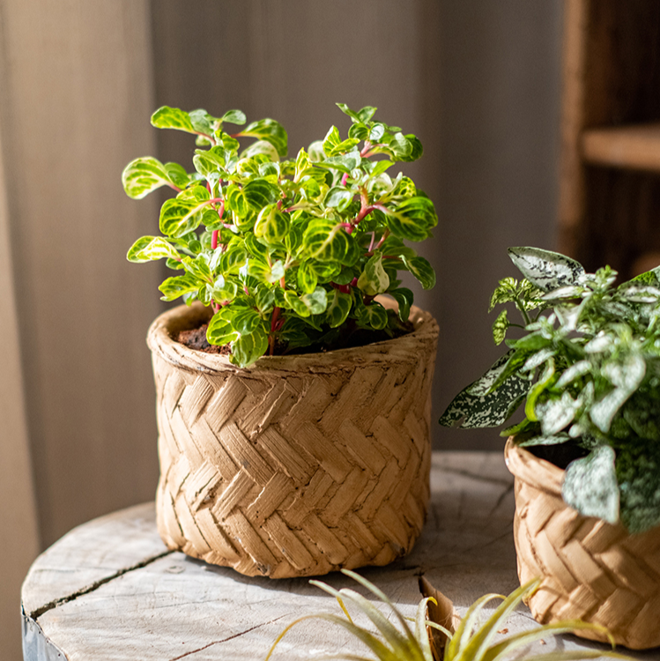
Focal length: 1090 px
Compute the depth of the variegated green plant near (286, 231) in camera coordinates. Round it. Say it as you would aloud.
forty-six centimetres
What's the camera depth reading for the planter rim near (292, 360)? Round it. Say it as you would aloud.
forty-eight centimetres
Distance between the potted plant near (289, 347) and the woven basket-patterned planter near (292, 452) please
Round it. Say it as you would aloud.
five centimetres
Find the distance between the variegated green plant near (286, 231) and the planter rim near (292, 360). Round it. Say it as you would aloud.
six centimetres
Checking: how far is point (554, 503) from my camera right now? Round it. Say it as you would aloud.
forty-five centimetres
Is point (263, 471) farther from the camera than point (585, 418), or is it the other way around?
point (263, 471)
